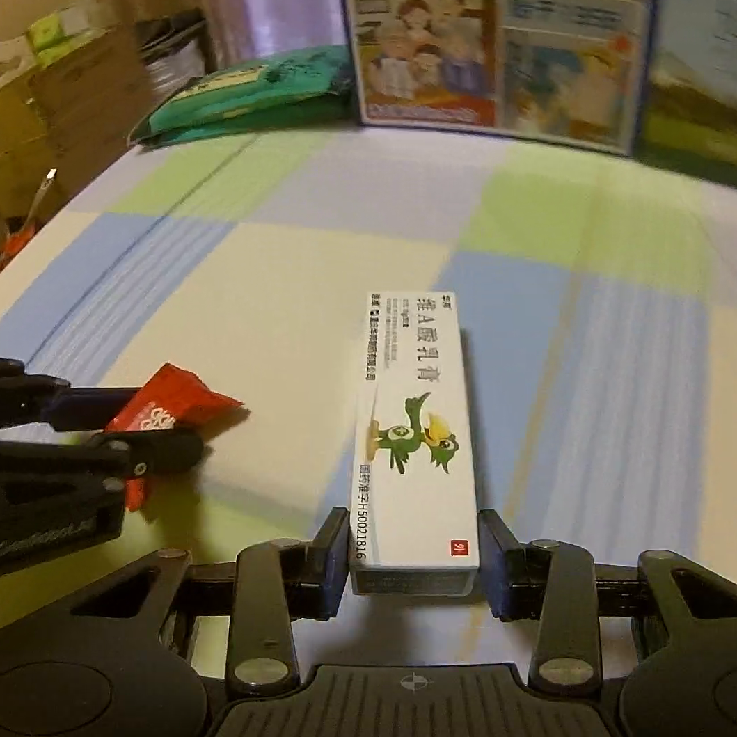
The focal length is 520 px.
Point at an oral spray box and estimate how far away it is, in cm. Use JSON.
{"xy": [412, 500], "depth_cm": 13.0}
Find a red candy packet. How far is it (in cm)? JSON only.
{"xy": [176, 397], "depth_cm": 20.2}
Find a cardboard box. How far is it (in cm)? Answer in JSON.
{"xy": [67, 117], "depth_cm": 72.8}
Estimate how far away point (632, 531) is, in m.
0.17
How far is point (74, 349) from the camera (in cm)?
25.2
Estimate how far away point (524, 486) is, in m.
0.19
